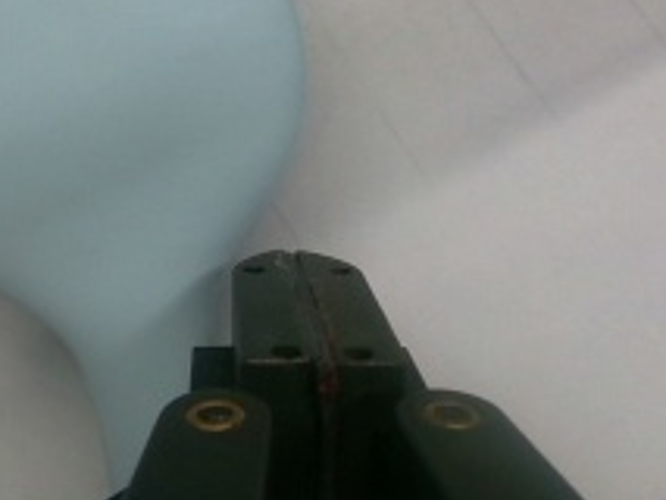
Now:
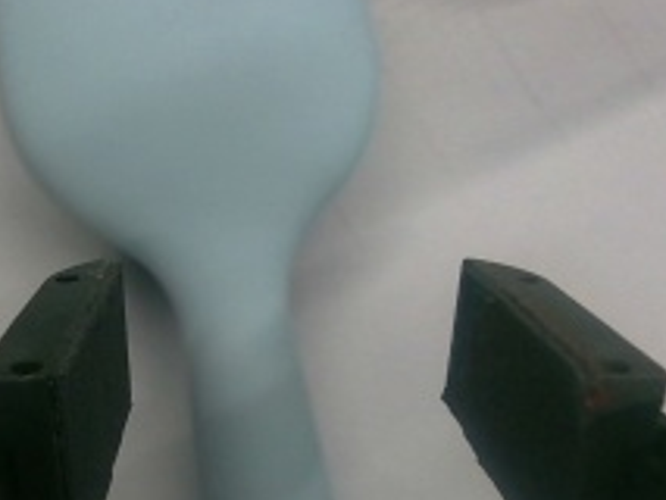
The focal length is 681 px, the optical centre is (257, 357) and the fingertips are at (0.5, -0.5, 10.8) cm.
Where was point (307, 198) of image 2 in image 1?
[228, 220]
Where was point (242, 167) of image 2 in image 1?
[141, 190]
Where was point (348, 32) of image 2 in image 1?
[264, 14]
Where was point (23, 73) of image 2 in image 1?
out of view
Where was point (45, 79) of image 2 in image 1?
out of view
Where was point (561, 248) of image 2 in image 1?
[562, 251]
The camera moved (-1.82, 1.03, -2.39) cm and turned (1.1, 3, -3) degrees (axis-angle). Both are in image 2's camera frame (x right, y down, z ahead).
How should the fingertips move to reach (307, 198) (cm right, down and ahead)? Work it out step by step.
Same point in image 1: (228, 220)
Lens distortion: small
Without the rotation = (228, 220) rotated by (-1.1, -3, 3) degrees = (199, 231)
Parallax in x = 199 − 307 = -108 px
Pixels from centre = 199 − 257 = -58 px
Depth = (focal length × move right − pixels from centre × move ahead) / parallax = (681 × (-1.82) − (-58) × (-2.39)) / (-108) = (-1239.42 − 138.62) / (-108) = -1378.04 / (-108) = 12.8 cm
Right of the camera = (x − centre x) × depth / focal length = (307 − 257) × 12.8 / 681 = 0.9 cm
Down from the camera = (y − centre y) × depth / focal length = (198 − 357) × 12.8 / 681 = -3.0 cm
Offset = (right, down, depth) − fingertips = (0.9, -3.0, 12.8) − (0.5, -0.5, 10.8) = (0.4, -2.5, 2.0) cm
Is that point where the fingertips would close? no
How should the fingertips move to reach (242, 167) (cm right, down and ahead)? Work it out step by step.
Same point in image 1: (141, 190)
Lens distortion: small
Without the rotation = (141, 190) rotated by (-1.1, -3, 3) degrees = (113, 195)
Parallax in x = 113 − 242 = -129 px
Pixels from centre = 113 − 257 = -144 px
Depth = (focal length × move right − pixels from centre × move ahead) / parallax = (681 × (-1.82) − (-144) × (-2.39)) / (-129) = (-1239.42 − 344.16) / (-129) = -1583.58 / (-129) = 12.3 cm
Right of the camera = (x − centre x) × depth / focal length = (242 − 257) × 12.3 / 681 = -0.3 cm
Down from the camera = (y − centre y) × depth / focal length = (167 − 357) × 12.3 / 681 = -3.4 cm
Offset = (right, down, depth) − fingertips = (-0.3, -3.4, 12.3) − (0.5, -0.5, 10.8) = (-0.8, -2.9, 1.5) cm
Is that point where the fingertips would close? no
